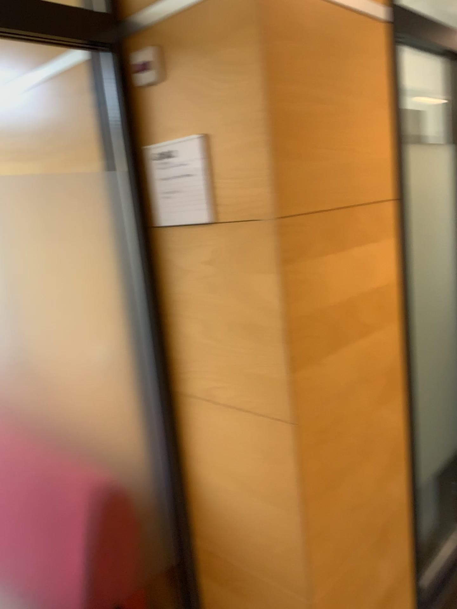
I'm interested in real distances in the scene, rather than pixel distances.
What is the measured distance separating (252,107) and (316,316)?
0.53 m

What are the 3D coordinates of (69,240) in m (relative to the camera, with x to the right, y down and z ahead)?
(-0.41, -0.15, 1.33)

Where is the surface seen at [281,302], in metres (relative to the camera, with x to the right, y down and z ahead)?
(0.12, 0.01, 1.20)

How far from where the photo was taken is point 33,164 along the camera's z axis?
5.93 feet

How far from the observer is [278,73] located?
1141mm

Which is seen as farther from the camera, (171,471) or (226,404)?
(171,471)

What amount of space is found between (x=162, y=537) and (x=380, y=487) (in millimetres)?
712

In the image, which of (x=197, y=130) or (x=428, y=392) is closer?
(x=197, y=130)

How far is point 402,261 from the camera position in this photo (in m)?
1.79

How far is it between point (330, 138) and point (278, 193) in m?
0.27

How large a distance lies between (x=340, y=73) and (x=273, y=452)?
995mm

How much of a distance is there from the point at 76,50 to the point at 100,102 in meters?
0.16

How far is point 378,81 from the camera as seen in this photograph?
1.48m

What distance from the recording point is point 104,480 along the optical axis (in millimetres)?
1468

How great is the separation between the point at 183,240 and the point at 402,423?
0.95 metres

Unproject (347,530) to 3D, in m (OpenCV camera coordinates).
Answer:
(0.35, 0.67, 1.48)

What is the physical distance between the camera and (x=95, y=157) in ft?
5.04

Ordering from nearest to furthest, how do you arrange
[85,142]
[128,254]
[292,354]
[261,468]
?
[292,354]
[261,468]
[128,254]
[85,142]

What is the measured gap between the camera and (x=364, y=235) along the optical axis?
147cm

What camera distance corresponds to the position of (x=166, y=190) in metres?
1.37

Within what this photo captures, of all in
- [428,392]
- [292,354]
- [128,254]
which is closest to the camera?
[292,354]

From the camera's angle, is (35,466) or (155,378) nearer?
(35,466)

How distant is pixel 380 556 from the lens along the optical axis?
5.42 feet
